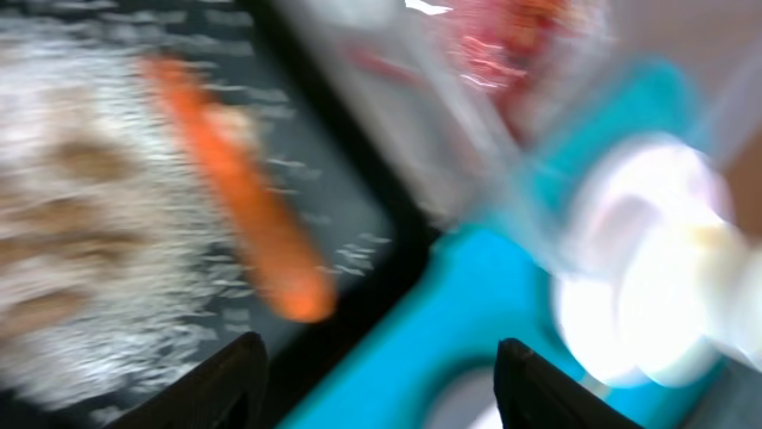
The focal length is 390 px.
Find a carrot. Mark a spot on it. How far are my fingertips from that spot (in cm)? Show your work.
Where the fingertips would meet: pixel (378, 352), depth ≈ 9.5 cm
Carrot: pixel (238, 221), depth ≈ 18.1 cm
Ahead = object depth - fingertip depth = 18.1 - 9.5 = 8.6 cm
Right of the fingertips ≈ -6.6 cm
Down from the fingertips ≈ -3.1 cm
Straight-line distance = √(ahead² + right² + down²) = √(8.6² + (-6.6)² + (-3.1)²) = 11.3 cm
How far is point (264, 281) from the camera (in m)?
0.19
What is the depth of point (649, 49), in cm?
27.9
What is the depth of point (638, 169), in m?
0.28
